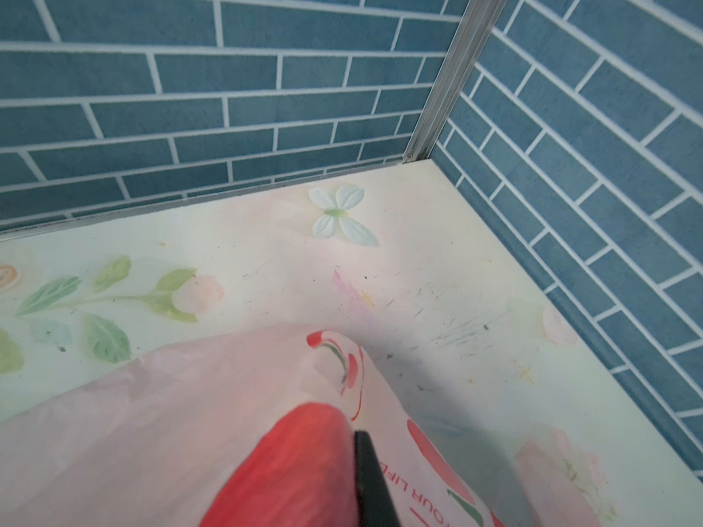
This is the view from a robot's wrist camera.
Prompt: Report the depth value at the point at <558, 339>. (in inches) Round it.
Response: approximately 15 in

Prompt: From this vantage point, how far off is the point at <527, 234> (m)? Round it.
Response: approximately 0.46 m

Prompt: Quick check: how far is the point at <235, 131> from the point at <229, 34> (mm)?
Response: approximately 98 mm

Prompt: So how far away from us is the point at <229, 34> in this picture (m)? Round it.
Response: approximately 0.29 m

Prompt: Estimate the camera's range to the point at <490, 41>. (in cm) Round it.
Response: approximately 44 cm

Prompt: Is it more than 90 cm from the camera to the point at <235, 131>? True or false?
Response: false

